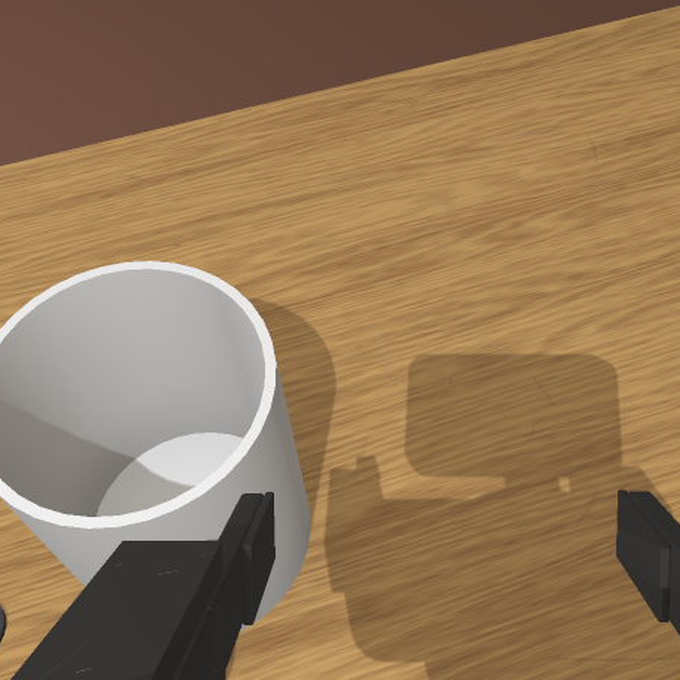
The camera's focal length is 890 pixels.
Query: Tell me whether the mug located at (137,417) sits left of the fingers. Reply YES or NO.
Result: YES.
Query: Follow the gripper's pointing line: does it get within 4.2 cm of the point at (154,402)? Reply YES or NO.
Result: NO.
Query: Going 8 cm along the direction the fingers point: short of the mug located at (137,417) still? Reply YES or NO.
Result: YES.
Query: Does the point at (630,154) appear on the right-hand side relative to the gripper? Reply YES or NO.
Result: YES.
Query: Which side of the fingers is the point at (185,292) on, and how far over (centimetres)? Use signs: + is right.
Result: -7.3
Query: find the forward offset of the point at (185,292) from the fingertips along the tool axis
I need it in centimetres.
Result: 11.0
